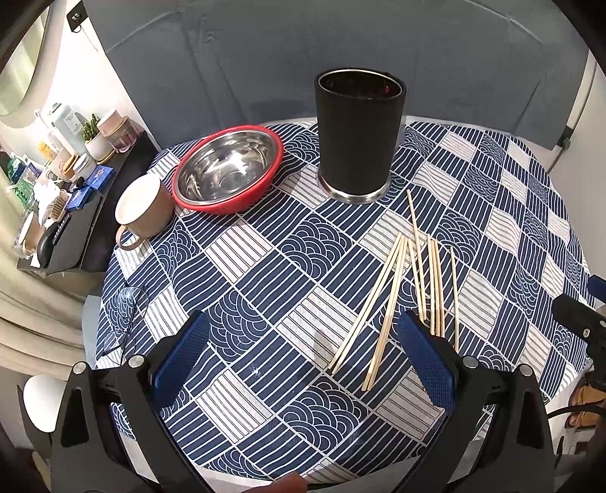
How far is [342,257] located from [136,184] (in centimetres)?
35.5

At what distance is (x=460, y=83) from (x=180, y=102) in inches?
23.11

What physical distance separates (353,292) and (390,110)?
212 mm

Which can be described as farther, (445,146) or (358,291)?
(445,146)

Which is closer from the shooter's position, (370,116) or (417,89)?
(370,116)

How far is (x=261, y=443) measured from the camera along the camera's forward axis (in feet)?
0.631

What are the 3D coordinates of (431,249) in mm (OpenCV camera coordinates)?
(173, 3, 278)

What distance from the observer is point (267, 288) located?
28.3 cm

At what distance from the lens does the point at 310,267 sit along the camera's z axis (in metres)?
0.290

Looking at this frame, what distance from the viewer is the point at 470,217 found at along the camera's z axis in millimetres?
296

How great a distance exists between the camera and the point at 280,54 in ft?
0.997

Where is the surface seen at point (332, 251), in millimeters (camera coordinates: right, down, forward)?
(39, 5, 296)

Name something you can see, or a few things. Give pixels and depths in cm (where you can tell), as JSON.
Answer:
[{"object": "cluttered shelf", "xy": [57, 178]}, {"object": "tall black holder cup", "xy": [360, 133], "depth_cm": 22.9}, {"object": "beige mug", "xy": [142, 209], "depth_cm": 28.6}, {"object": "grey padded wall", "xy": [303, 46]}]

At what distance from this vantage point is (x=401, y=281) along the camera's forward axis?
26.7 centimetres

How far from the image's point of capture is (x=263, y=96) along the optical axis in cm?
38.2

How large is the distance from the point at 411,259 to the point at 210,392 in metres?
0.301

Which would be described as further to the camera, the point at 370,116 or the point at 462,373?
the point at 370,116

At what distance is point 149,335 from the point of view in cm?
26.2
